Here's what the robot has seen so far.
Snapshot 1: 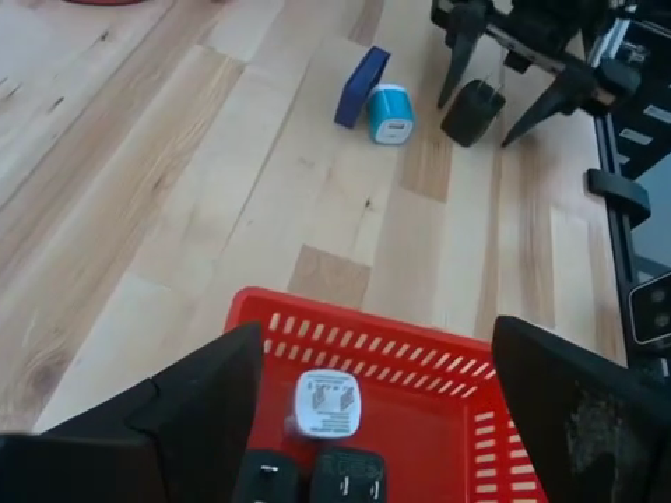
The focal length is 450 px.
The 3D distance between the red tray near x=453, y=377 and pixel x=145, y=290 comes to 17.1 centimetres.
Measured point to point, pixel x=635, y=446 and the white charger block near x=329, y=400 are 15.3 centimetres apart.
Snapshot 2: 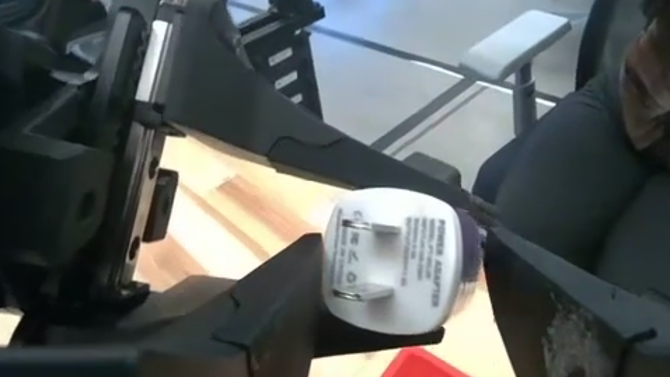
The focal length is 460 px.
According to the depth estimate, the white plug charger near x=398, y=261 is 9.1 centimetres from the camera.
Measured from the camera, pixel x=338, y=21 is 300.0 centimetres away.
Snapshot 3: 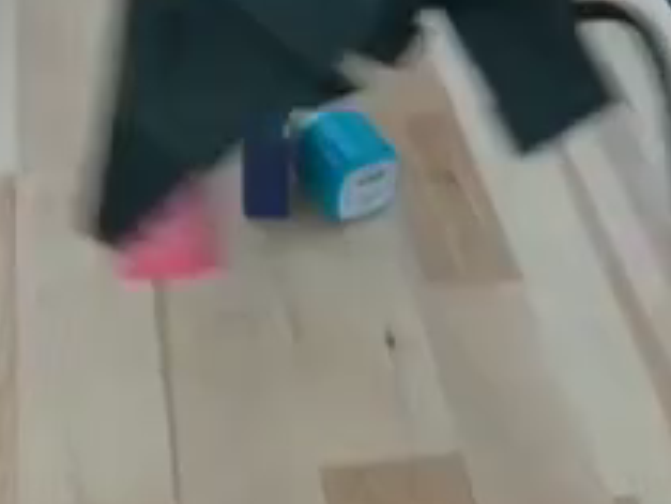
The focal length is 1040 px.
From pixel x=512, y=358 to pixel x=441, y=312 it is 3.1 centimetres.
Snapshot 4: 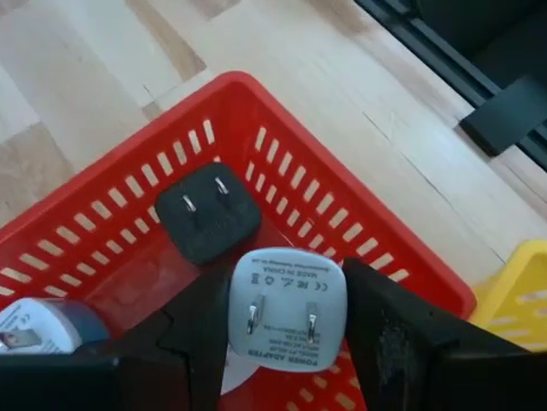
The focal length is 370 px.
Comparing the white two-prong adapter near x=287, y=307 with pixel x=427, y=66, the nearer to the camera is the white two-prong adapter near x=287, y=307.
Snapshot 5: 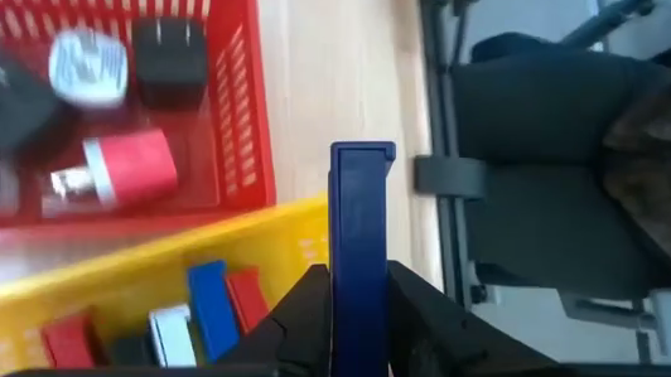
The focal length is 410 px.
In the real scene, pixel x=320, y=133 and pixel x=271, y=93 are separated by 3.7 centimetres, point to point.
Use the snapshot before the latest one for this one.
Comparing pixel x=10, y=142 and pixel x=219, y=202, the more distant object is pixel x=10, y=142.
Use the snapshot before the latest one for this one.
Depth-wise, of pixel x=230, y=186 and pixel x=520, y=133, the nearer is pixel x=230, y=186.
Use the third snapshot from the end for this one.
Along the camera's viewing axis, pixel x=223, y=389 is 34.5 centimetres out.
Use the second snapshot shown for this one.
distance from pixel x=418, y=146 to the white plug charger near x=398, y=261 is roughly 179.2 centimetres
